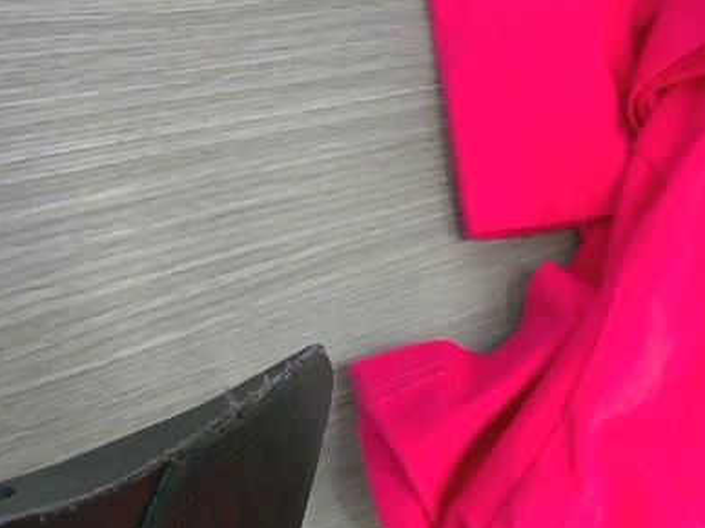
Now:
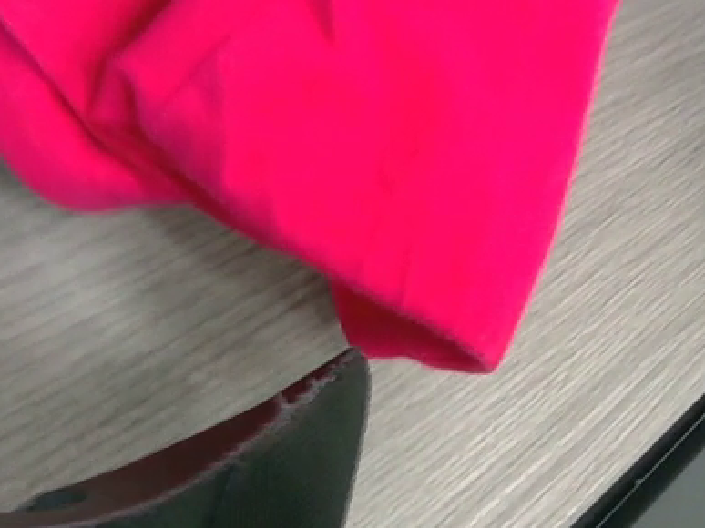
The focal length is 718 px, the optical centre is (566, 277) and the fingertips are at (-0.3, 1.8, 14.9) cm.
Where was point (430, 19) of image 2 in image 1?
[634, 456]
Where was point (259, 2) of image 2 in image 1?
[534, 461]
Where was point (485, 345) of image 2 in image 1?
out of view
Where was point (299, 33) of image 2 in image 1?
[557, 480]
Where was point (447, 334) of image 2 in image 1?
out of view
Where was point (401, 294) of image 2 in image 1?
out of view
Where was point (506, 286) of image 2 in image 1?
out of view
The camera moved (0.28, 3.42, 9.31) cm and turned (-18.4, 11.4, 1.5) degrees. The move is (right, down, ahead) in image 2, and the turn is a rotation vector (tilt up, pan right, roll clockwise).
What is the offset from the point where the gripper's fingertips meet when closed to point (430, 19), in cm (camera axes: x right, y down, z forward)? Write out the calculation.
Match in image 1: (634, 456)
Lens distortion: small
Without the rotation = (634, 456) rotated by (18.4, -11.4, -1.5) degrees = (491, 221)
Shift in y = 221 - 19 = 202 px
Pixels from centre = 221 - 277 = -56 px
Depth = (focal length × move down - pixels from centre × move ahead) / shift = (718 × 3.42 - (-56) × 9.31) / 202 = (2455.56 - (-521.36)) / 202 = 2976.92 / 202 = 14.7 cm
Right of the camera = (x - centre x) × depth / focal length = (430 - 566) × 14.7 / 718 = -2.8 cm
Down from the camera = (y - centre y) × depth / focal length = (19 - 277) × 14.7 / 718 = -5.3 cm
Offset = (right, down, depth) - fingertips = (-2.8, -5.3, 14.7) - (-0.3, 1.8, 14.9) = (-2.5, -7.1, -0.2) cm
If I closed now, would that point be between the fingertips? no
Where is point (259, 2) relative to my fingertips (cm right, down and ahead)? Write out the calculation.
Match in image 1: (534, 461)
Lens distortion: small
Without the rotation = (534, 461) rotated by (18.4, -11.4, -1.5) degrees = (391, 230)
Shift in y = 230 - 2 = 228 px
Pixels from centre = 230 - 277 = -47 px
Depth = (focal length × move down - pixels from centre × move ahead) / shift = (718 × 3.42 - (-47) × 9.31) / 228 = (2455.56 - (-437.57)) / 228 = 2893.13 / 228 = 12.7 cm
Right of the camera = (x - centre x) × depth / focal length = (259 - 566) × 12.7 / 718 = -5.4 cm
Down from the camera = (y - centre y) × depth / focal length = (2 - 277) × 12.7 / 718 = -4.9 cm
Offset = (right, down, depth) - fingertips = (-5.4, -4.9, 12.7) - (-0.3, 1.8, 14.9) = (-5.1, -6.7, -2.2) cm
If I closed now, would that point be between the fingertips? no
